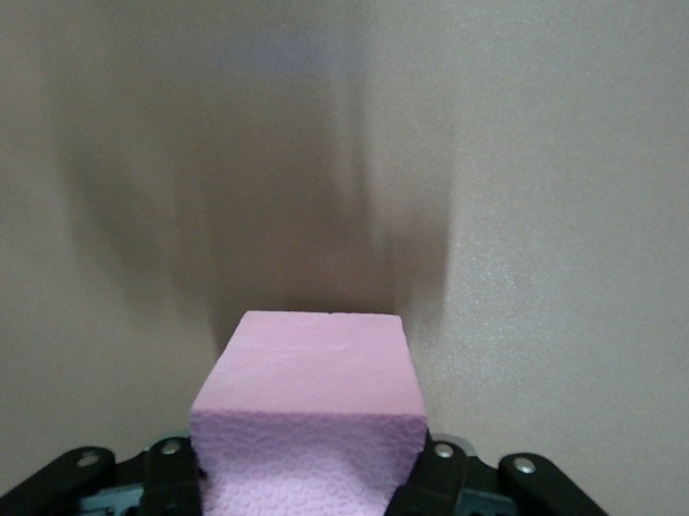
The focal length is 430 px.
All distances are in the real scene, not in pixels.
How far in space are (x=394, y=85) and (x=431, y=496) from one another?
12.4 centimetres

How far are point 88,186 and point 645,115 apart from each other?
20.3 cm

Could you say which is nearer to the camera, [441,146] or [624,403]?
[441,146]

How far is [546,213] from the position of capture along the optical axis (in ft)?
0.507

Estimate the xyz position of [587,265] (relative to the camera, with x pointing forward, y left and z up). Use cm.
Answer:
(15.8, -9.0, -0.3)

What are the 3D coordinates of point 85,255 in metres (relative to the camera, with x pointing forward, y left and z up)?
(0.174, 0.106, 0.001)

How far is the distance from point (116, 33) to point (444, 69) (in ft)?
0.376

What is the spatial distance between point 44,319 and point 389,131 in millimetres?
165

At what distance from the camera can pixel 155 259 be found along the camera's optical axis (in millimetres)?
172

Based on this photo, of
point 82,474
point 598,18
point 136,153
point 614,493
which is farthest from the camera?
point 614,493

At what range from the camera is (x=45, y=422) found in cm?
20.0

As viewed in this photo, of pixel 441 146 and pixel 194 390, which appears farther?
pixel 194 390

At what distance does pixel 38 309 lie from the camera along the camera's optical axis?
0.601 ft

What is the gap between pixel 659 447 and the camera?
6.92 inches

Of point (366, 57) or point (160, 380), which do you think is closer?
point (366, 57)

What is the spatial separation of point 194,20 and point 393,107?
0.245 ft

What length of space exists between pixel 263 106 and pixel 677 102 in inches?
5.49

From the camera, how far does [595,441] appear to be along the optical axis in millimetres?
177

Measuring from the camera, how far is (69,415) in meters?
0.197

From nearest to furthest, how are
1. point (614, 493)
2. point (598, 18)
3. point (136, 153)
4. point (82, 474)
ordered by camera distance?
point (82, 474)
point (598, 18)
point (136, 153)
point (614, 493)

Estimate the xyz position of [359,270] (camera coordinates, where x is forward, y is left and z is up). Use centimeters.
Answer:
(16.6, -0.6, -0.5)

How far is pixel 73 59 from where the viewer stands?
0.154m

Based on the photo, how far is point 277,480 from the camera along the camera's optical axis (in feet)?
0.375
